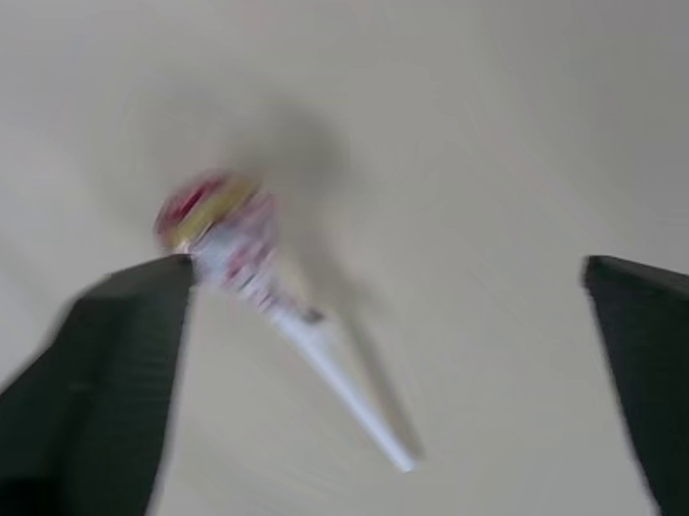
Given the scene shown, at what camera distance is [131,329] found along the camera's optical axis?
0.249 ft

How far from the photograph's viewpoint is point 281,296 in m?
0.156

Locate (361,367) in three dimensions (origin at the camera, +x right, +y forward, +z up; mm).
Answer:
(4, 160, -26)

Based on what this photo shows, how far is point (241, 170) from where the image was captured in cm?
15.2

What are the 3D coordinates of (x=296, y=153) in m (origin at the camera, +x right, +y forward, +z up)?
(-0.011, 0.150, 0.024)

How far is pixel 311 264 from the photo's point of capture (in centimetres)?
15.6

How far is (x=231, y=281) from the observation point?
149 mm

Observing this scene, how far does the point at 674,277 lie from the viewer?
86 mm

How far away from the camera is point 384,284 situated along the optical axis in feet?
0.507

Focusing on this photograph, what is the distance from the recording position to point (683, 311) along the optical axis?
0.252ft

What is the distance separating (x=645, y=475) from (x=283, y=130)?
0.333 feet

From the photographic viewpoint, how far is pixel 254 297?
15.4 cm

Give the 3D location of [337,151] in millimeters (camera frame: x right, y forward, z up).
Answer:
(-1, 149, 24)
